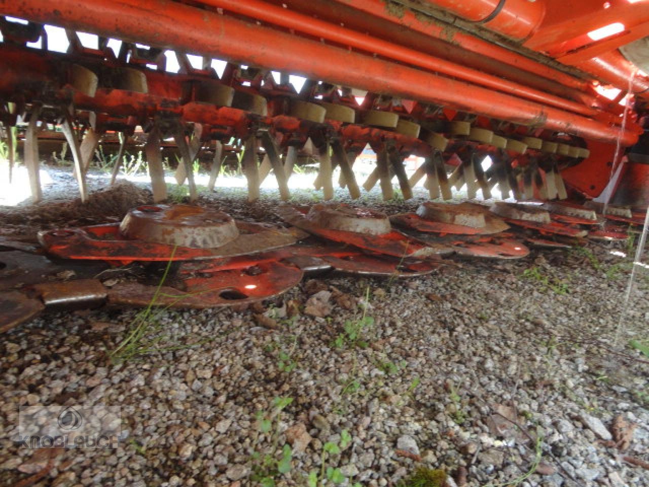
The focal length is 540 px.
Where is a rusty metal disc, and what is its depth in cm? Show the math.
Pixel: (153, 250)
Edges: (42, 245), (305, 235)
Size in pixels = √((305 − 42)² + (245 − 235)²) = 263 px
Actual size ≈ 40.7 cm
Distance = focal length × actual size / size in pixels = 540 × 40.7 / 263 = 83.6 cm
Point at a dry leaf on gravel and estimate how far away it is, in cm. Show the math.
Pixel: (622, 432)
Edges: (619, 414), (625, 450)
Size in pixels = √((625 − 619)² + (450 − 414)²) = 36 px
Actual size ≈ 4.7 cm
Distance = focal length × actual size / size in pixels = 540 × 4.7 / 36 = 70.5 cm
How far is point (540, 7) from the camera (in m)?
1.074
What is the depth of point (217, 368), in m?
0.719
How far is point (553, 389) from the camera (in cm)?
78.3
